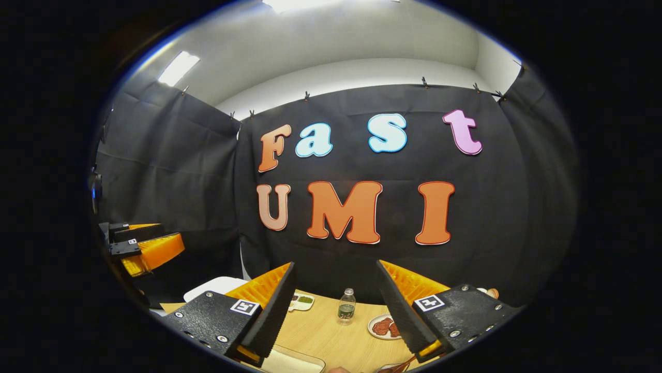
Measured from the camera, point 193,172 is 75.9cm away.
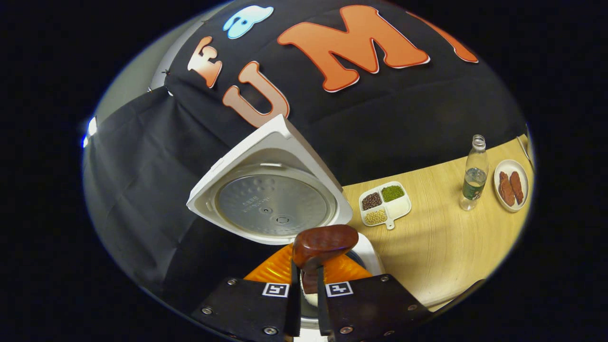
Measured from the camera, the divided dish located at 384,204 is 42.0cm away.
